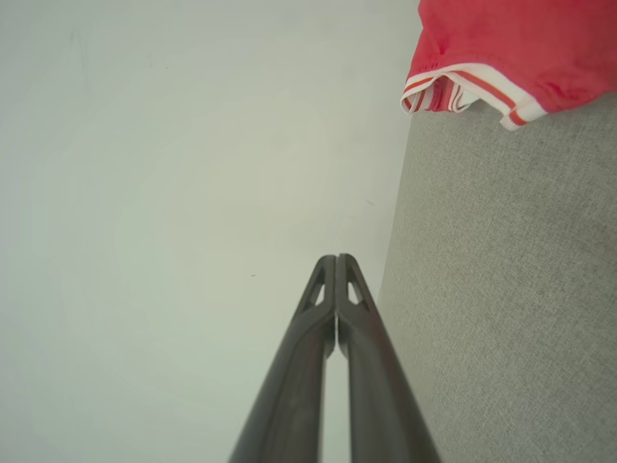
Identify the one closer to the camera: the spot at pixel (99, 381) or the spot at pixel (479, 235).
The spot at pixel (479, 235).
